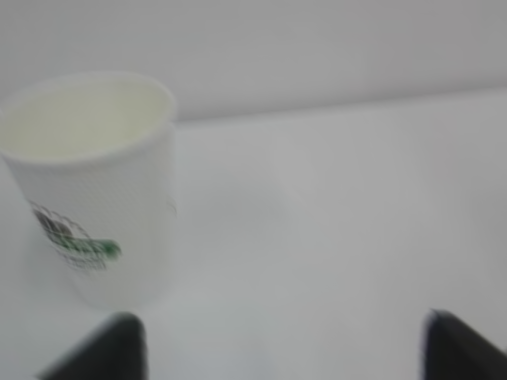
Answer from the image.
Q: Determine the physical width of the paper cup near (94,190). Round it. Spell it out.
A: Seven centimetres
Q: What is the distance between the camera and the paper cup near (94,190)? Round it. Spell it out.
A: Twenty-four centimetres
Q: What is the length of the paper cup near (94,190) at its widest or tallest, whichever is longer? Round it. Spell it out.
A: Twelve centimetres
